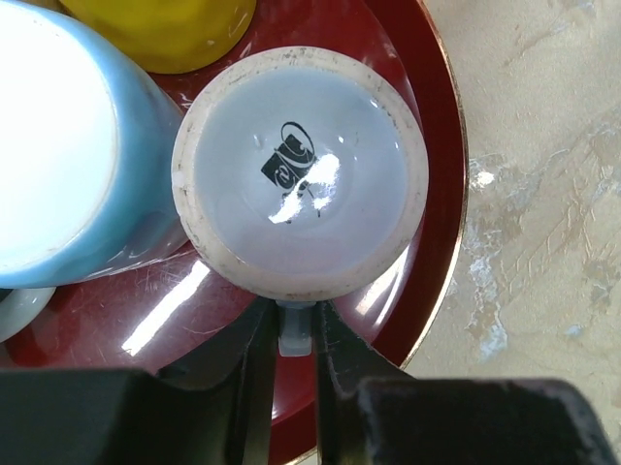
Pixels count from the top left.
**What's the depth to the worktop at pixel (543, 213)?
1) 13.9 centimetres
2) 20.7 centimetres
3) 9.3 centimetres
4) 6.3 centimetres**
2)

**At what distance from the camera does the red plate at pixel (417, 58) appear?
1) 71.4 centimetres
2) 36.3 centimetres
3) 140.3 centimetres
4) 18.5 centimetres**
4)

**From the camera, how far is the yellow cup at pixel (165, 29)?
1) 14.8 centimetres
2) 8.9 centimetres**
1)

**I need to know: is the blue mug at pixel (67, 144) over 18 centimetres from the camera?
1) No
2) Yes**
1)

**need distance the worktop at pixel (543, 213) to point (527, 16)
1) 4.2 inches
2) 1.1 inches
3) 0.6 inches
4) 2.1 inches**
1)

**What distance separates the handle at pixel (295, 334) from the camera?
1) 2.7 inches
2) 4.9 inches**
2)

